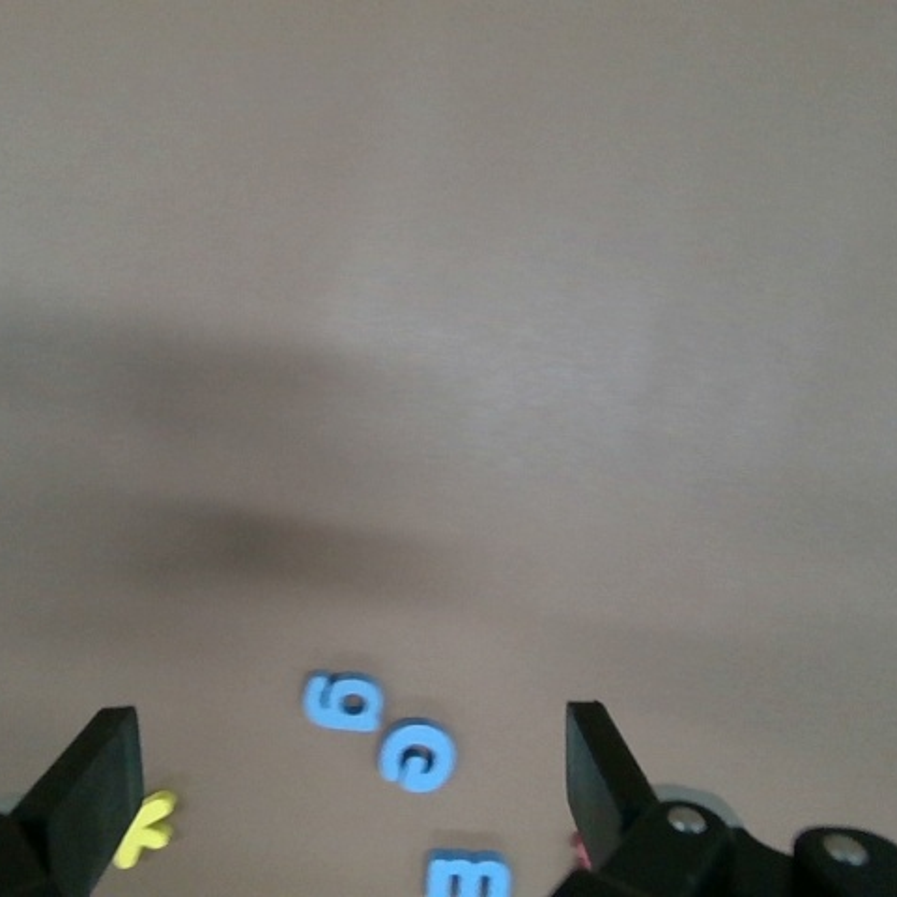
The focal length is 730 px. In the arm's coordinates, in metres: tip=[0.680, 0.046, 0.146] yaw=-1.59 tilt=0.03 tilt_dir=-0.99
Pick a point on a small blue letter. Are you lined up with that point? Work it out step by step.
Small blue letter: pixel (417, 757)
Spot straight below the gripper: (366, 554)
Gap right in the image ≈ 0.021 m
Gap up in the image ≈ -0.092 m
Image right, in the arm's axes = (cos(yaw), sin(yaw)) = (cos(-1.59), sin(-1.59)) = (-0.019, -1.000)
Image up, in the arm's axes = (-sin(yaw), cos(yaw)) = (1.000, -0.019)
Move = gap right × image right + gap up × image up = 0.021 × (-0.019, -1.000) + (-0.092) × (1.000, -0.019) = (-0.092, -0.019) m
New position = tip + move = (0.680, 0.046) + (-0.092, -0.019) = (0.588, 0.027) m
Distance to move = √((-0.092)² + (-0.019)²) = 0.094 m
Lined up (within 0.02 m)? 0.094 ≥ 0.02, so no
